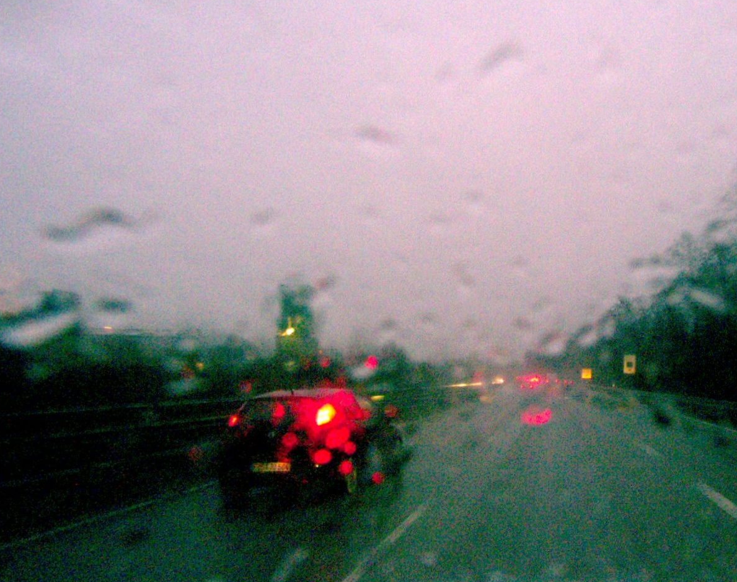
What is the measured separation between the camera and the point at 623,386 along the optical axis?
2215 inches

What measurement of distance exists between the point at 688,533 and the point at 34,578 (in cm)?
568

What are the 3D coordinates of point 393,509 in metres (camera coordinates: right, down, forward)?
(0.28, 2.47, 6.92)

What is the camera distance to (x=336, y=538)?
6.03 m

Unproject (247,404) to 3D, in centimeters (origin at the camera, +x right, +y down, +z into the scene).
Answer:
(-120, 118, 683)

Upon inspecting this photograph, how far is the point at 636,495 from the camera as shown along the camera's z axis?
686 centimetres

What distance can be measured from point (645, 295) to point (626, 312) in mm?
2492

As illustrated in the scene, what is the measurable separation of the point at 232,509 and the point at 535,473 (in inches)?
190

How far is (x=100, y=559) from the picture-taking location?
19.7ft

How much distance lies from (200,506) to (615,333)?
187 feet

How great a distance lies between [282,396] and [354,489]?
232 cm

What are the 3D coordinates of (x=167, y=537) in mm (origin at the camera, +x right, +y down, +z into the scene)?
(-1876, 2371, 6383)

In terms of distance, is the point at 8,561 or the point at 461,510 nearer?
the point at 8,561

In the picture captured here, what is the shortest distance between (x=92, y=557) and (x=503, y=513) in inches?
153

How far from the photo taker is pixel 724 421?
726 inches

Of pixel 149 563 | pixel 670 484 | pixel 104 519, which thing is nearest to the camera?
pixel 149 563

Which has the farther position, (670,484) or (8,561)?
(670,484)

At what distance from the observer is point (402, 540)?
5820mm

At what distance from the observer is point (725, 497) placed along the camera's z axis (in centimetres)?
635

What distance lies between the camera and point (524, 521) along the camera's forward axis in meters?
5.95

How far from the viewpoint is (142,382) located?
112 feet

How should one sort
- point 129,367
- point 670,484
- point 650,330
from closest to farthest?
1. point 670,484
2. point 129,367
3. point 650,330

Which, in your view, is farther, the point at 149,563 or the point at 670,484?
the point at 670,484
